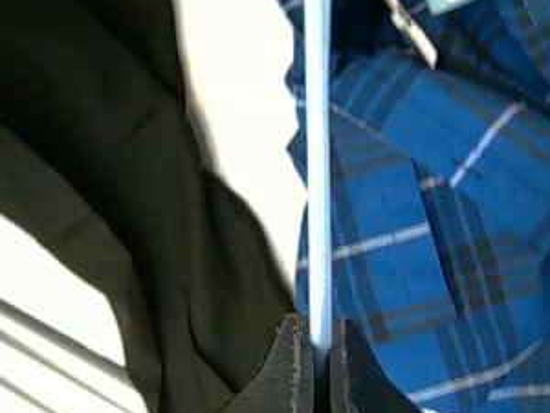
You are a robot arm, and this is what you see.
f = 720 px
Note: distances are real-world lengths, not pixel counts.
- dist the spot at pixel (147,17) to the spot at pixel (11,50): 108 mm
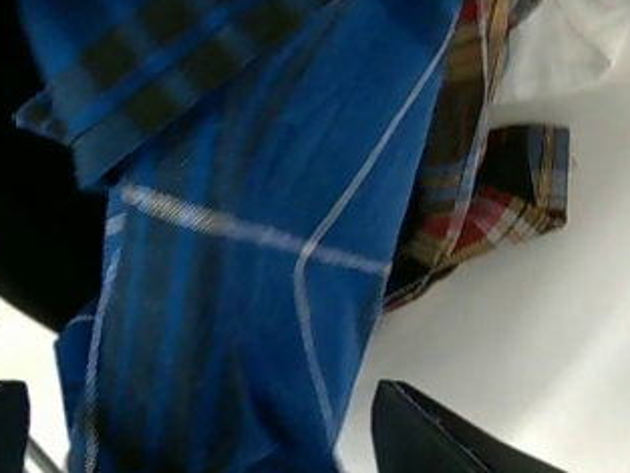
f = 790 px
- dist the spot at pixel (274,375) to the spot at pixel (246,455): 18 mm
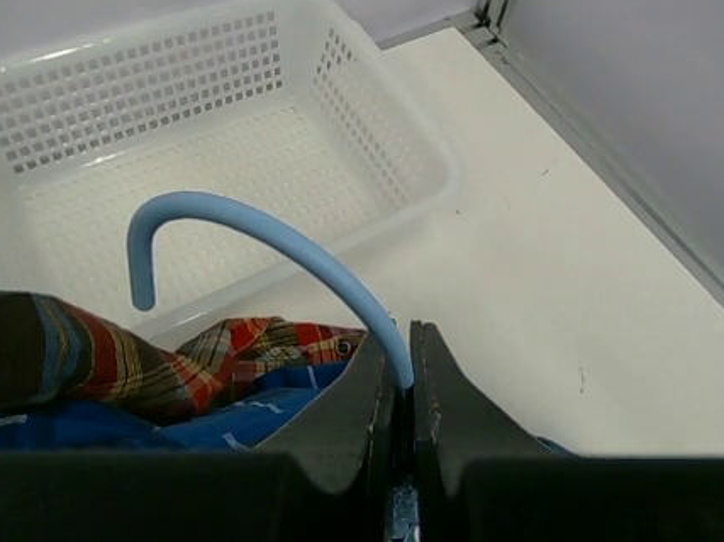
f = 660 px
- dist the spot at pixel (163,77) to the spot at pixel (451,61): 315 mm
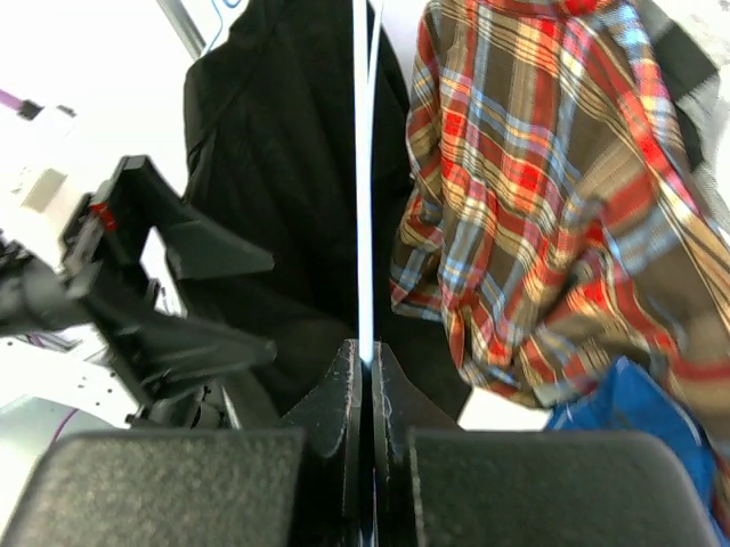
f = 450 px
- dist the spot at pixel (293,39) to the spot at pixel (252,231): 188 mm
